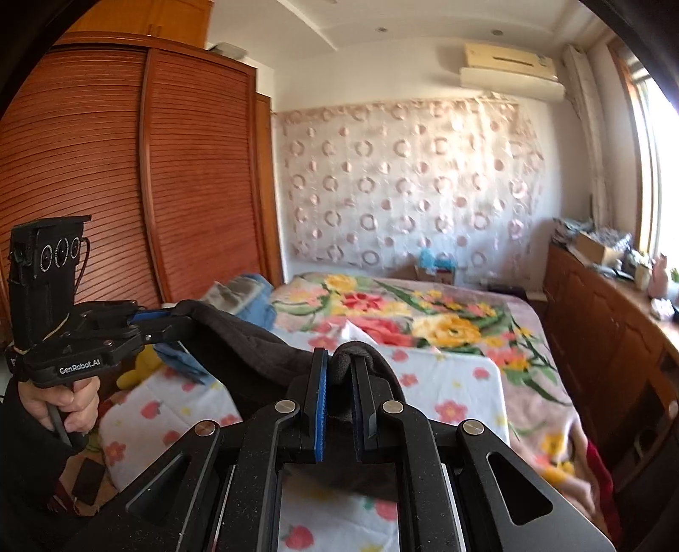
| the surface at <469, 166> camera range | 1.89 meters |
| camera range to the surface at <342, 196> | 2.33 meters |
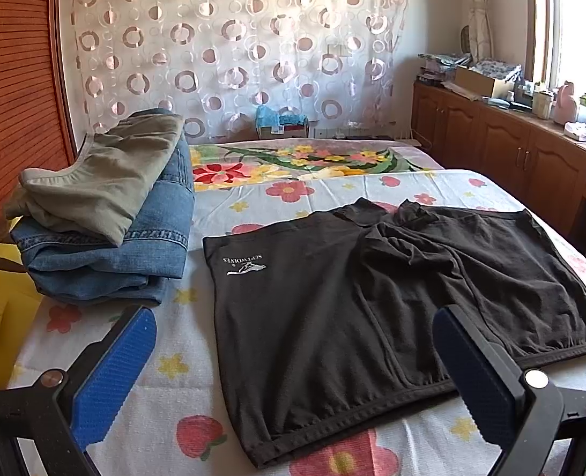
| the surface at <186, 127> camera range | 1.99 meters |
| camera range to the surface at <511, 9> | 1.35 meters |
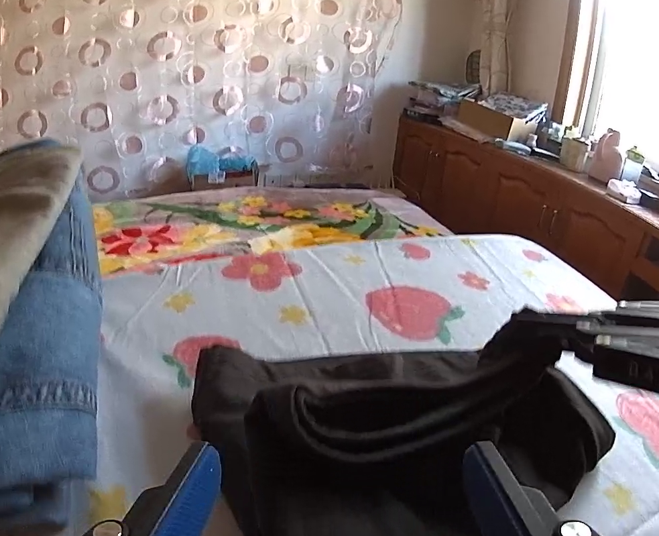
| the surface at <84, 360> camera range | 0.17 meters |
| camera range to the surface at <239, 345> | 0.27 meters |
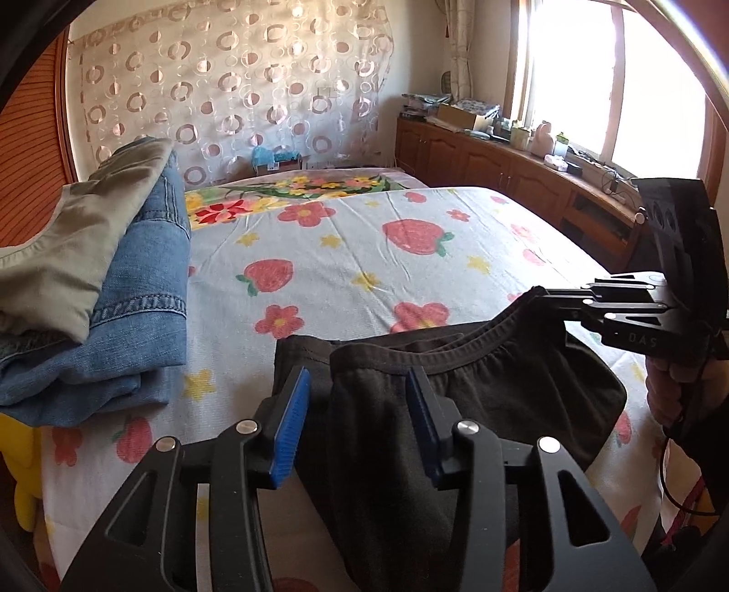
| the surface at <160, 308> camera range | 0.13 meters |
| camera range to the surface at <225, 442> | 0.07 meters |
